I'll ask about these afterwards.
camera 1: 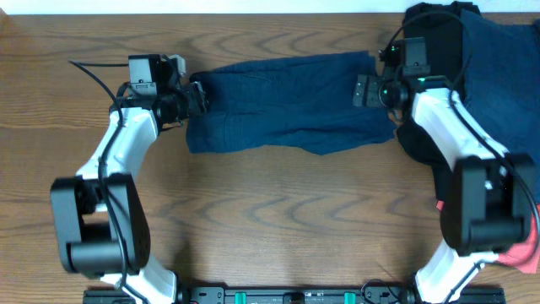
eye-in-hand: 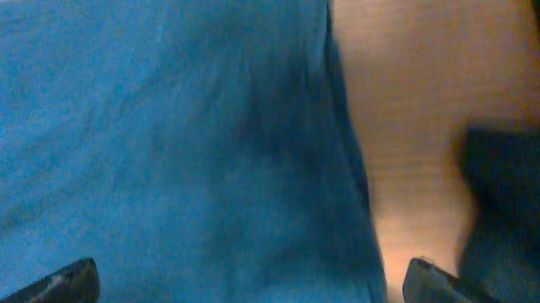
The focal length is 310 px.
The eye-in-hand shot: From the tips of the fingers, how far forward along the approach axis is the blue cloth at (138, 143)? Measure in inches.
4.1 in.

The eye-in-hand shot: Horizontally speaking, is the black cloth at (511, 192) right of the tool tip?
Yes.

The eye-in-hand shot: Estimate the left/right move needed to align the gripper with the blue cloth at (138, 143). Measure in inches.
Left 2.6 in.

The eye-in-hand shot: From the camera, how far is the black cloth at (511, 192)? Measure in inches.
5.2 in.

